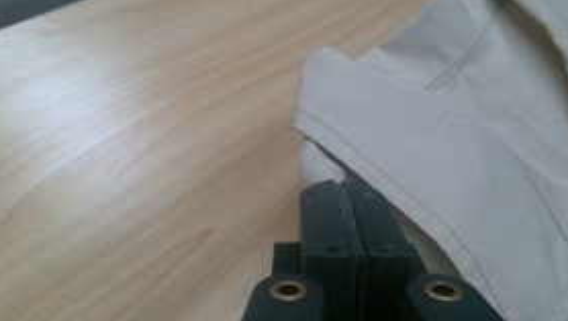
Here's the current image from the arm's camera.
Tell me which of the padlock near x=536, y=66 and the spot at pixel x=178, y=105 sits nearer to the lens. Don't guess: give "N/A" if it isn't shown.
N/A

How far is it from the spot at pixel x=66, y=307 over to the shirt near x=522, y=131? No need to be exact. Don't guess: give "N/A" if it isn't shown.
0.18 metres

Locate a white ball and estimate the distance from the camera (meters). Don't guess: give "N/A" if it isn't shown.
N/A

